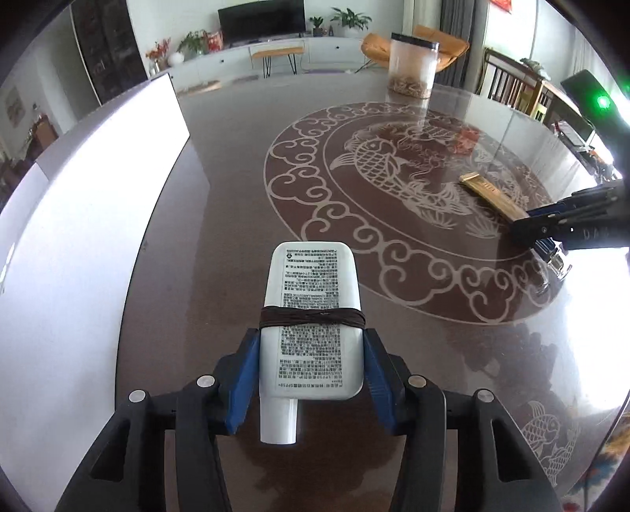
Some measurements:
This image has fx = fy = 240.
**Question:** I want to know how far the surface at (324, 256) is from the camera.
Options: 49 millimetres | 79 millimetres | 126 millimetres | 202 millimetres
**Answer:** 126 millimetres

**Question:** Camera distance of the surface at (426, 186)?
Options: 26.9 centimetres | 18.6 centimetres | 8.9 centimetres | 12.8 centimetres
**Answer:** 18.6 centimetres

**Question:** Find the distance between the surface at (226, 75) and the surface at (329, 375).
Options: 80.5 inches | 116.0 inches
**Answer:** 116.0 inches

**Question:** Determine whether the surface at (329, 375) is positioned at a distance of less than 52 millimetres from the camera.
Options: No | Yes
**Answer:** No

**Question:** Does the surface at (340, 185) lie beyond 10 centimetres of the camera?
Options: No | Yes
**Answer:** Yes

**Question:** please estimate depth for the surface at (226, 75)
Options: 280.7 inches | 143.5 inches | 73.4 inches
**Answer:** 73.4 inches

